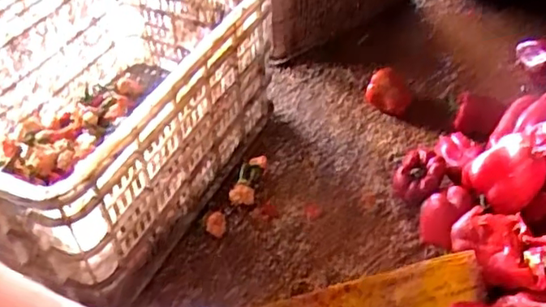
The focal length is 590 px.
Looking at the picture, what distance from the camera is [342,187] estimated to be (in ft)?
3.238

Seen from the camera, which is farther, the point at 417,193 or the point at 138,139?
the point at 417,193

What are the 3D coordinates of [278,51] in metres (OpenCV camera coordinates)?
(0.012, -0.212, 1.211)

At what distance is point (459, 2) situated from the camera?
136.3 centimetres

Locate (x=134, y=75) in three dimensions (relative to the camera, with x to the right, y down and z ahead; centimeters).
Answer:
(-28.2, -15.9, 120.6)

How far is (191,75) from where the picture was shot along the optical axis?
2.540ft

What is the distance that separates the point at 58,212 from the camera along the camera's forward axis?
0.663 metres

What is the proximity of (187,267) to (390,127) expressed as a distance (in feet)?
1.501

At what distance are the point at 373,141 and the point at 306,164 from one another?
0.436ft

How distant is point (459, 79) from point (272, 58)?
39.5cm

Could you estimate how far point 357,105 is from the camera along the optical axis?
3.689ft

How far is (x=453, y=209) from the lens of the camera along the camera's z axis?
85.4cm

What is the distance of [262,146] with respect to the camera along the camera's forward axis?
1070 mm

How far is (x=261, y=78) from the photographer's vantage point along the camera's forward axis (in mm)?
1016

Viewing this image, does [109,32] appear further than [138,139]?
Yes

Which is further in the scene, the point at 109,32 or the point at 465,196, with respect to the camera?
the point at 109,32

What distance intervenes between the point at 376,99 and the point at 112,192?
58.3 cm

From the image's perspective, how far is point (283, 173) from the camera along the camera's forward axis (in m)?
1.040

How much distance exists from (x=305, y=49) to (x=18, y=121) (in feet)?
2.094

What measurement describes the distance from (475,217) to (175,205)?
43.3 centimetres

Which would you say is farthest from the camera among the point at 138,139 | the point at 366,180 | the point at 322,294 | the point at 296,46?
the point at 296,46

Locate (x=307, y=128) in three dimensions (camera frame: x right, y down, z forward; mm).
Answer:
(65, -47, 1110)

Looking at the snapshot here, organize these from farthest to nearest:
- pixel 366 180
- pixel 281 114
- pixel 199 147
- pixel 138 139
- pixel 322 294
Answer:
pixel 281 114 → pixel 366 180 → pixel 199 147 → pixel 322 294 → pixel 138 139
